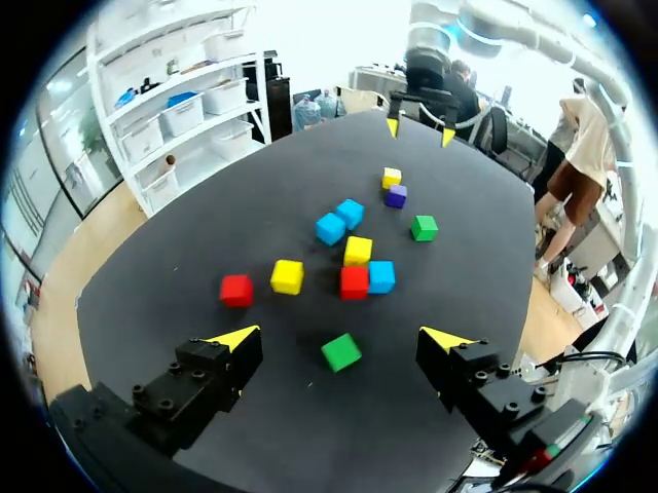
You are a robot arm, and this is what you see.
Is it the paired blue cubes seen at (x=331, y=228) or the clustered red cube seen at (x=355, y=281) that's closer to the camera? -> The clustered red cube
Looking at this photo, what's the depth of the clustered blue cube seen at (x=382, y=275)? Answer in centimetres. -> About 26.0 centimetres
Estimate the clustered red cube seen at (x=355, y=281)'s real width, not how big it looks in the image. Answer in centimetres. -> About 3.3 centimetres
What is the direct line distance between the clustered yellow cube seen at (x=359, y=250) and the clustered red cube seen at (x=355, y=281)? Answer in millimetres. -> About 47 millimetres
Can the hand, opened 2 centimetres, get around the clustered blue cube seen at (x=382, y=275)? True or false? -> False
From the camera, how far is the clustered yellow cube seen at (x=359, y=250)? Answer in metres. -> About 0.281 metres
